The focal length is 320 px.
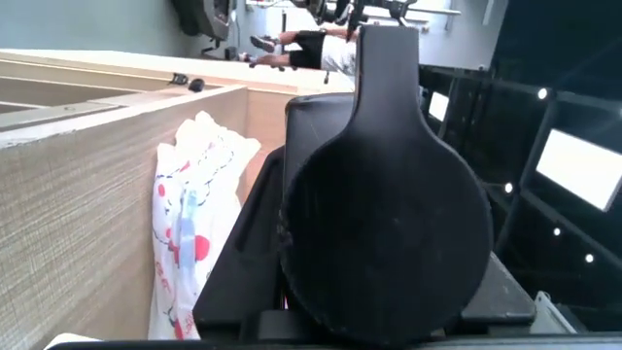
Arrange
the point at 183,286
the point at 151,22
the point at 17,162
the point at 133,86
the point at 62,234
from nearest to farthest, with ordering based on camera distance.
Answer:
1. the point at 17,162
2. the point at 62,234
3. the point at 183,286
4. the point at 133,86
5. the point at 151,22

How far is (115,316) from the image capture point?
33.8 centimetres

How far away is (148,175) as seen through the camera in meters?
0.36

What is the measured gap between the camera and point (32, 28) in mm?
978

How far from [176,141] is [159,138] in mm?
35

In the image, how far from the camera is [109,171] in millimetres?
292

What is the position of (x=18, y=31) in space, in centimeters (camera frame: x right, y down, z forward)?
(-86.0, -41.4, 93.7)

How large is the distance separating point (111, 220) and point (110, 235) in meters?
0.02

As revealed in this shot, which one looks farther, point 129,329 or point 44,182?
point 129,329

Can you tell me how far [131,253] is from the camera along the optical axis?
350mm

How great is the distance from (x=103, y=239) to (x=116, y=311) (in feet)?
0.32

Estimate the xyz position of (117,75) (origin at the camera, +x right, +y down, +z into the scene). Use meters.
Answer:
(-0.451, -0.226, 0.740)

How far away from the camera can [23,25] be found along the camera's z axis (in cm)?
95.1

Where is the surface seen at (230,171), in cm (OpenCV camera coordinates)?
(-9.1, 0.0, 36.5)

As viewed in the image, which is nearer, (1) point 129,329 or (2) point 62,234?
(2) point 62,234

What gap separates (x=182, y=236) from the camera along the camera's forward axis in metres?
0.34

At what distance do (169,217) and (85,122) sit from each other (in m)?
0.12

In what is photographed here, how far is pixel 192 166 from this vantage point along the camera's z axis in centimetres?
34.9

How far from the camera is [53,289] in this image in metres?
0.25

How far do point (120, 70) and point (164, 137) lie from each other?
0.49 meters

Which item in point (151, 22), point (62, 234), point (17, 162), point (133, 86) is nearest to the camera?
point (17, 162)

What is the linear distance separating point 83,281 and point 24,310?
0.06m

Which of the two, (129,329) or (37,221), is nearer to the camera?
(37,221)
